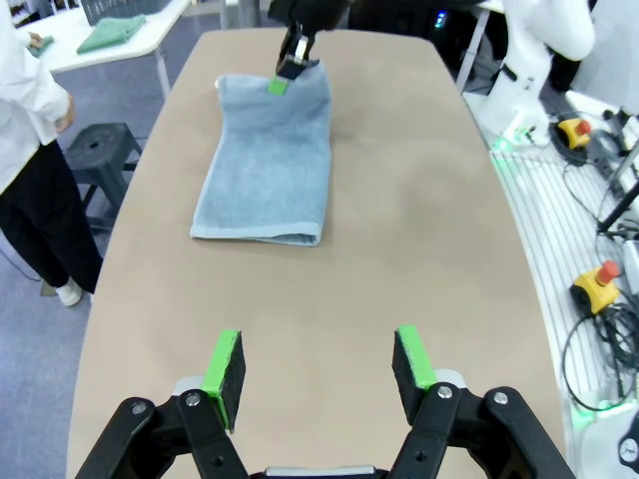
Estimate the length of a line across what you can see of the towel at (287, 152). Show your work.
Real size ≈ 17.7 cm
Opposite edges: (218, 147), (329, 156)
Size in pixels = √((329 - 218)² + (156 - 147)²) = 111 px
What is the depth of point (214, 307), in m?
0.410
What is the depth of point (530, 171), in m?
0.776
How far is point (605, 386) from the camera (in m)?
0.488
